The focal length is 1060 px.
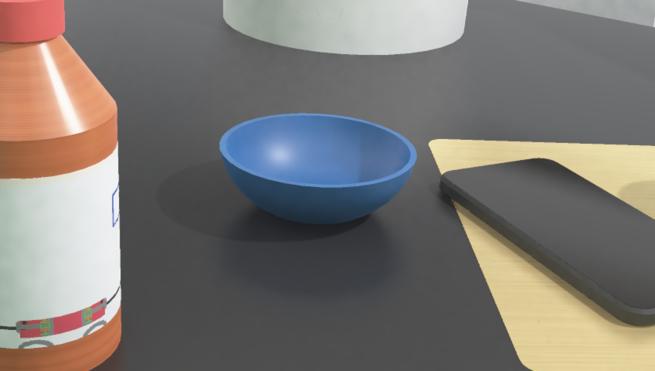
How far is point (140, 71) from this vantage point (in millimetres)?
702

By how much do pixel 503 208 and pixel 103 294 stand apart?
0.217 metres

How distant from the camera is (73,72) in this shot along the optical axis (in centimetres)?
35.3

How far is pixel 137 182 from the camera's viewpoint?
0.537m

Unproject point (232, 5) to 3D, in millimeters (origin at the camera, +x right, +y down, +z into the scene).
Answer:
(-72, -136, 806)

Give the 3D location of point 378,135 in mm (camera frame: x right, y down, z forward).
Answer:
(26, -26, 543)

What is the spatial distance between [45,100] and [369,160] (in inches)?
9.11

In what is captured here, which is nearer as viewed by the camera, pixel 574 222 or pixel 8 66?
pixel 8 66

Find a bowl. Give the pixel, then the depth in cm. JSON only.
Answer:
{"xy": [319, 162], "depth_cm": 55.1}

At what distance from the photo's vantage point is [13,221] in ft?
1.139

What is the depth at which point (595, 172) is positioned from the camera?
587 mm

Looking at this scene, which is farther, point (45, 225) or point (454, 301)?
point (454, 301)

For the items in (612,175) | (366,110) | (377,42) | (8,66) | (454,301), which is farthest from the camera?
(377,42)

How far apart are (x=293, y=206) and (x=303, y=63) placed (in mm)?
278

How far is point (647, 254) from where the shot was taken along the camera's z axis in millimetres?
478

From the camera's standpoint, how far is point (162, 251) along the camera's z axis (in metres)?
0.471

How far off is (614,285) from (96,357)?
0.216 meters

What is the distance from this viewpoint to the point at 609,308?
44.1 centimetres
